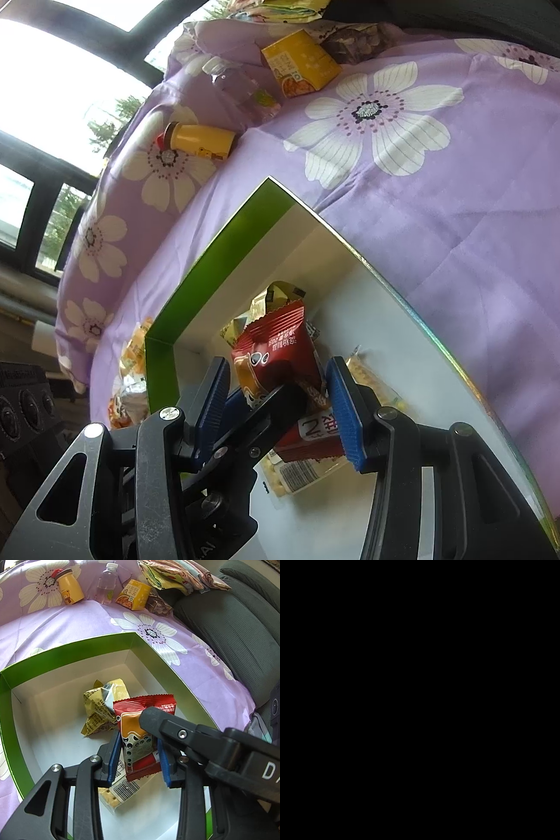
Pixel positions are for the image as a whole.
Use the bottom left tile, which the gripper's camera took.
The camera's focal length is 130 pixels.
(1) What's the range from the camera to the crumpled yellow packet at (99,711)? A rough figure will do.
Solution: That's 13 cm.
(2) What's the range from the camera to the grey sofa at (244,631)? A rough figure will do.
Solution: That's 39 cm.
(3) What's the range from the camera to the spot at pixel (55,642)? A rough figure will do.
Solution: That's 21 cm.
